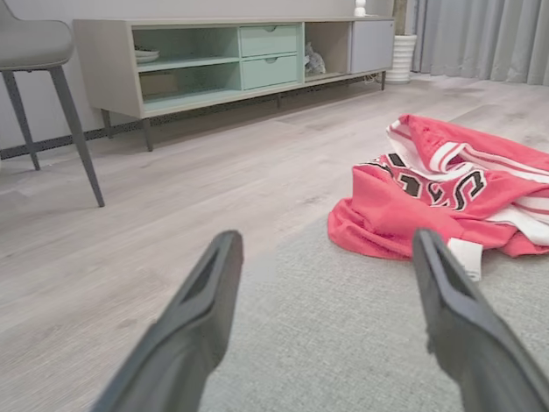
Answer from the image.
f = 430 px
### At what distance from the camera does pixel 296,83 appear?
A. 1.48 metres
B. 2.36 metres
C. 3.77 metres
B.

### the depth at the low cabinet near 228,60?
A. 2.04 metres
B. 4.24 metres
A.

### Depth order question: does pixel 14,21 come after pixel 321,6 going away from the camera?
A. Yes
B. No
B.

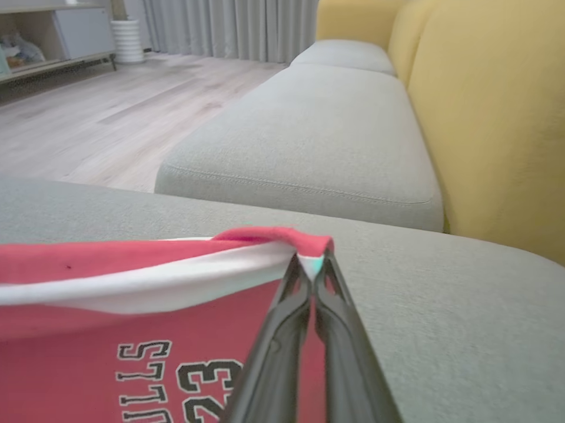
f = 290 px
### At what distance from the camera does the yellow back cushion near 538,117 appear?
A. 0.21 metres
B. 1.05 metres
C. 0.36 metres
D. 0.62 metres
C.

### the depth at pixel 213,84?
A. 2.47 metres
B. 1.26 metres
A.

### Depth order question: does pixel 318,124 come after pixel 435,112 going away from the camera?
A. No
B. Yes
A.

